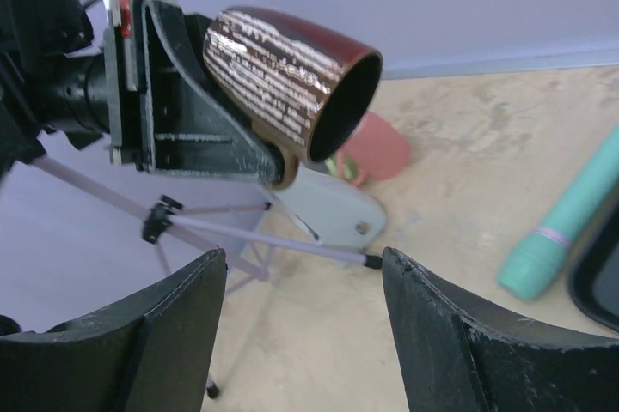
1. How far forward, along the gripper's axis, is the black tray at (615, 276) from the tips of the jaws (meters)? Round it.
0.10
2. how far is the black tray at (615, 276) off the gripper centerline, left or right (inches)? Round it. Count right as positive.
+11
